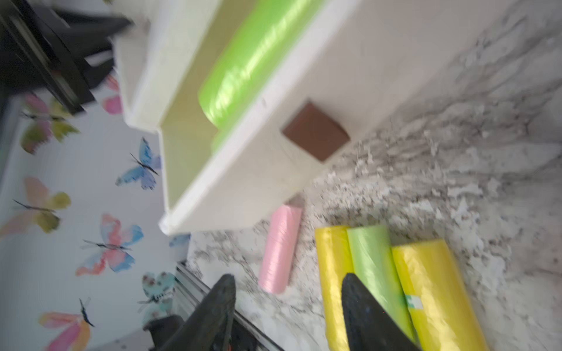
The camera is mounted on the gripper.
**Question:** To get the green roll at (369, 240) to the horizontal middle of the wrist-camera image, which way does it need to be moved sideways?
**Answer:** left

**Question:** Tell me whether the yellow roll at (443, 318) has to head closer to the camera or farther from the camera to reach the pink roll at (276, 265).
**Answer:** farther

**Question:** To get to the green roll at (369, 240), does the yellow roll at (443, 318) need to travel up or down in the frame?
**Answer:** up

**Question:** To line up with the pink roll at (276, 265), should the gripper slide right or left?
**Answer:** left

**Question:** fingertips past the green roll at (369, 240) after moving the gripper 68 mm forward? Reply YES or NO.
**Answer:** NO

